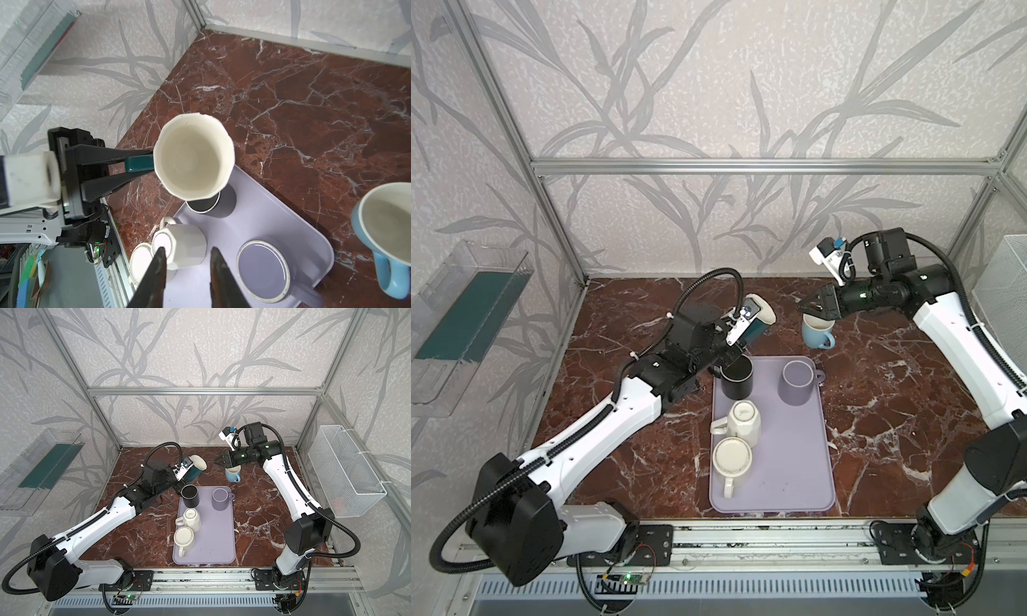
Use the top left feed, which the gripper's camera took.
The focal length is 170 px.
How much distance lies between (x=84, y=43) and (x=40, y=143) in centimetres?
36.8

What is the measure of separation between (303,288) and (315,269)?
2.54 inches

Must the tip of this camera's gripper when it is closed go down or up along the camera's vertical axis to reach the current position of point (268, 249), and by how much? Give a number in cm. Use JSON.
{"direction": "down", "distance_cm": 8.3}

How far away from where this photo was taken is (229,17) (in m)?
0.61

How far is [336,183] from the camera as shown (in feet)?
1.12

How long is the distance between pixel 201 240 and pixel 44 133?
0.64m

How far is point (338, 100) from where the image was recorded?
38.8 centimetres

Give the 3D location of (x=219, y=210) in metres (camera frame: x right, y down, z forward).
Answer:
(0.024, 0.102, 0.340)

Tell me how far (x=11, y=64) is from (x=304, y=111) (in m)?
0.74

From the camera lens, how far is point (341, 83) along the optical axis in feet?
1.30

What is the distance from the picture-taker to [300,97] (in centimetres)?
42.3

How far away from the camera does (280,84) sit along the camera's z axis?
0.46 m

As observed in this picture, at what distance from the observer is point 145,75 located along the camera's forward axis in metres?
0.69

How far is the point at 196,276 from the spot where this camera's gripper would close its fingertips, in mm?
351

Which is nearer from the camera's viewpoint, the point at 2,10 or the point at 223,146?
the point at 223,146

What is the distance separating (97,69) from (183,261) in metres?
0.63

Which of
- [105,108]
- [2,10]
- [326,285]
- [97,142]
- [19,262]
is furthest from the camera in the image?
[19,262]

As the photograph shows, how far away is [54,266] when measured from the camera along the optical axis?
603mm

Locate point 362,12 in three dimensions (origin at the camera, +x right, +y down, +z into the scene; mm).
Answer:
(299, -254, 372)

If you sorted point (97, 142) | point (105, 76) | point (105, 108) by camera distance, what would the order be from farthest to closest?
point (105, 108) → point (105, 76) → point (97, 142)

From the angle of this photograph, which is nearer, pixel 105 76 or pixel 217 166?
pixel 217 166

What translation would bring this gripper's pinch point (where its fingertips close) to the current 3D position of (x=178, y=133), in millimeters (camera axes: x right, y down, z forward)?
(-19, -71, 88)

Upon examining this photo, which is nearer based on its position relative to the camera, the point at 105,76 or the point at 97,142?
the point at 97,142

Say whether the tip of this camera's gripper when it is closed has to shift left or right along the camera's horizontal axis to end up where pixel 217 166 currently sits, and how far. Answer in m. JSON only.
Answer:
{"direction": "right", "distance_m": 0.022}

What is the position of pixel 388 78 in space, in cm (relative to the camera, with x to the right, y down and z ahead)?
(33.6, -13.0, 36.4)

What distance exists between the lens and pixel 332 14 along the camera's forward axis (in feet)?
1.34
